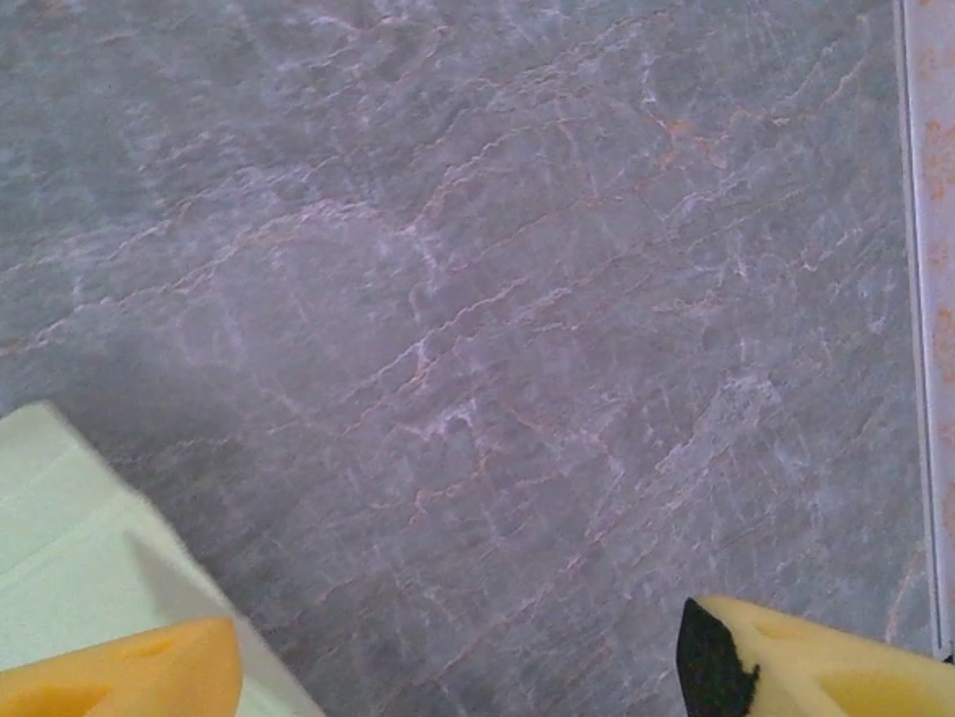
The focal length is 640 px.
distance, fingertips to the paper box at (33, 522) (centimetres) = 10.8
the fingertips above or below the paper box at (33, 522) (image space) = below
